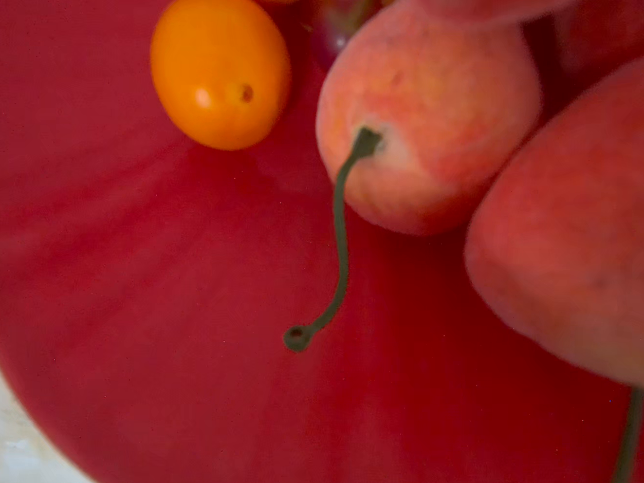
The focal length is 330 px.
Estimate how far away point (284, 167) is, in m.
0.10
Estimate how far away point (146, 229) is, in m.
0.08
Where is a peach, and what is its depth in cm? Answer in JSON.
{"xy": [627, 237], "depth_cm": 3.7}
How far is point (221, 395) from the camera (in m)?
0.07
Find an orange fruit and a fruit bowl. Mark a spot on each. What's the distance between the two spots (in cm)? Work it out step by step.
Orange fruit: pixel (221, 63), depth ≈ 7.1 cm
Fruit bowl: pixel (140, 252), depth ≈ 8.1 cm
Gap in the image plane ≈ 4.4 cm
Depth gap = 8.1 - 7.1 = 1.0 cm
Straight-line distance = √(gap in the image plane² + depth gap²) = √(4.4² + 1.0²) = 4.5 cm
